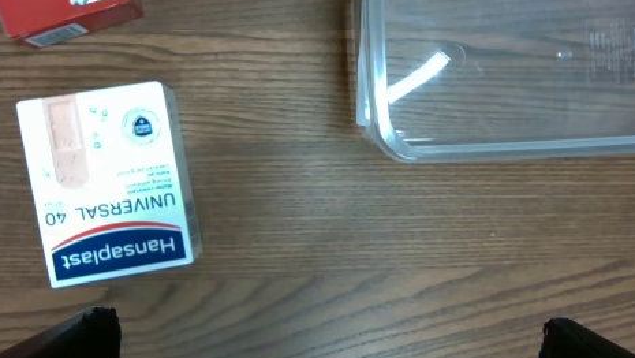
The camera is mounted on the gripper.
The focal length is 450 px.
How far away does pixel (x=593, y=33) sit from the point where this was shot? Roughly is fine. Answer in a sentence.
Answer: Measured from the camera, pixel (x=593, y=33) is 0.31m away.
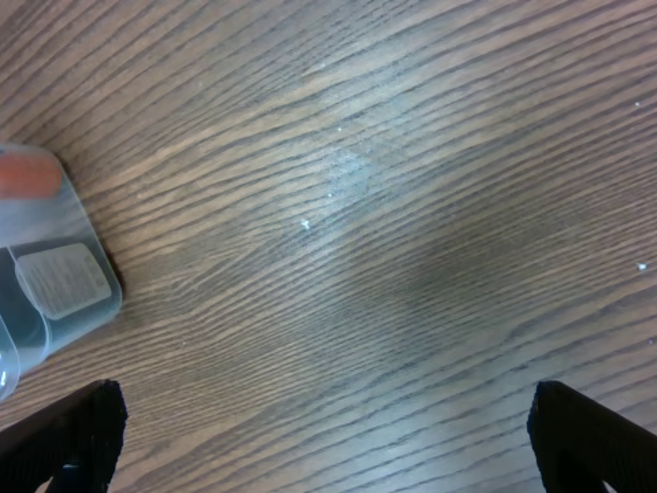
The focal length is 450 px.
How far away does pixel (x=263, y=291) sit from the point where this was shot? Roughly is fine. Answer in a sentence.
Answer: Measured from the camera, pixel (x=263, y=291) is 0.25m away.
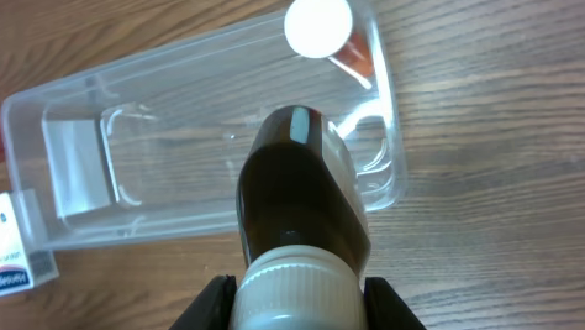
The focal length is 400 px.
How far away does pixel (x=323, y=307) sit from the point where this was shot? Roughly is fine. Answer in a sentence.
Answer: Measured from the camera, pixel (x=323, y=307) is 0.08m away.
